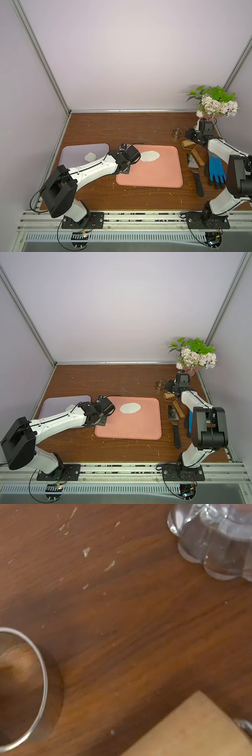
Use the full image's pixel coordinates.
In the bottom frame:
Q: Where along the depth axis is the spot at (169, 510), counting from the camera?
A: 43.0 cm
B: 22.4 cm
A: B
Q: how far is the spot at (53, 555) from the spot at (98, 744) in real life
A: 6.7 cm
B: 3.3 cm
C: 13.6 cm
D: 27.7 cm
A: C
Q: What distance separates the spot at (245, 702) from the camera?
A: 18.5 cm
B: 84.7 cm
C: 39.6 cm
A: A
Q: Which object has the greater depth, the spot at (248, 702) or the spot at (53, 555)?
A: the spot at (53, 555)
B: the spot at (248, 702)
A: A
